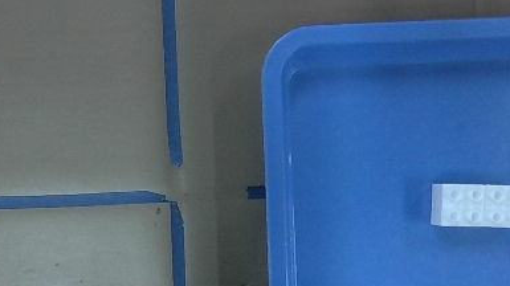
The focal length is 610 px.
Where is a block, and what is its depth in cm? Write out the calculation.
Location: (460, 204)
Edges: (479, 227), (480, 185)
Apparent size = √((480 − 479)² + (227 − 185)²) = 42 px
Real size ≈ 3.2 cm
Depth = focal length × real size / apparent size = 610 × 3.2 / 42 = 46.5 cm
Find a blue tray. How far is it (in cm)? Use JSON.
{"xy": [383, 110], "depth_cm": 47.9}
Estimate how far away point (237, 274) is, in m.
0.49
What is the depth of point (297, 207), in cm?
48.4
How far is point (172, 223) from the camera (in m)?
0.49
